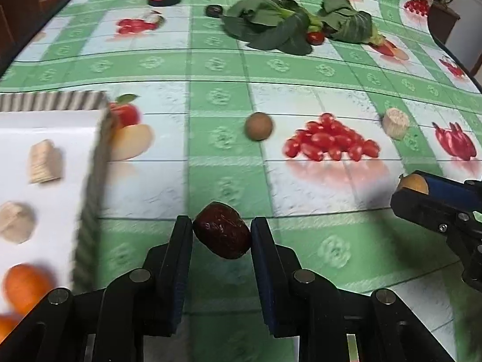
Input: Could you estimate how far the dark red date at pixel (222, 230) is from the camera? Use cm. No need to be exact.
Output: Around 11 centimeters.
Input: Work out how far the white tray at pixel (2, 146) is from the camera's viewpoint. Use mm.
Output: Somewhere near 181 millimeters.
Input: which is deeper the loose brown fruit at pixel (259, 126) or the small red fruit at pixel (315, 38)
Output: Looks like the small red fruit.
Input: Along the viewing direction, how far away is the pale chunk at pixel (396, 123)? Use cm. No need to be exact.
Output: 22 centimeters from the camera.
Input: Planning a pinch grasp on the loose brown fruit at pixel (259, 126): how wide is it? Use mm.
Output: Close to 23 millimeters.
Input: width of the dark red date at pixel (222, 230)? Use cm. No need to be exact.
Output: roughly 3 centimeters
